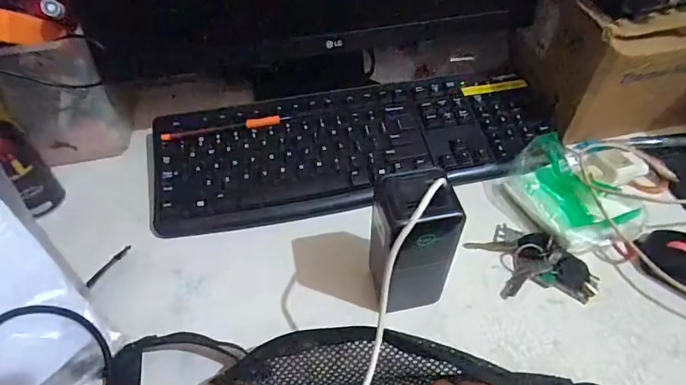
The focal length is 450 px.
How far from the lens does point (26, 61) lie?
1.337 feet

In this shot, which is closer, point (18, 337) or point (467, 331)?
point (18, 337)

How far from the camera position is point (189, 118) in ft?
1.612

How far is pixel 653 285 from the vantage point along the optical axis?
15.64 inches

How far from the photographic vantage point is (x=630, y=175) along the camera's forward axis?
0.461 meters

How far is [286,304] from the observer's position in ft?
1.292

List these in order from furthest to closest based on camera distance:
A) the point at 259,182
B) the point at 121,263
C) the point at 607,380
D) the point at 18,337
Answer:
the point at 259,182 → the point at 121,263 → the point at 607,380 → the point at 18,337

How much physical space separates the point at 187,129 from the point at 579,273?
1.362 feet

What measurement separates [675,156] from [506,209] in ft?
0.685

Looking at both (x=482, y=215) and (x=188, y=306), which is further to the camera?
(x=482, y=215)

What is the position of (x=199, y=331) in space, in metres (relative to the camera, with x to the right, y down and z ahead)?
(-0.118, 0.115, 0.369)

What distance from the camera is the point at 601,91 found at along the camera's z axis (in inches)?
18.17

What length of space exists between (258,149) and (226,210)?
76 mm

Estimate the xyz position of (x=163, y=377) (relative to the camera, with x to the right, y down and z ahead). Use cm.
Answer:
(-14.2, 14.7, 35.4)

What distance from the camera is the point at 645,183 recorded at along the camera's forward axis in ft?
1.567

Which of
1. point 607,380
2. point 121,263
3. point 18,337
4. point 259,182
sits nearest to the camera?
point 18,337

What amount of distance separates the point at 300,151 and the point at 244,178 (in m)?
0.067

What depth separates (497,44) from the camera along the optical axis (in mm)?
547

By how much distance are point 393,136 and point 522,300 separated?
21.1cm

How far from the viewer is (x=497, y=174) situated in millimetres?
474

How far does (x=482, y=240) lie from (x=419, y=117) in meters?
0.157

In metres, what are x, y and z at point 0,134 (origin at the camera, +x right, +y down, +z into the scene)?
(-0.297, -0.050, 0.387)
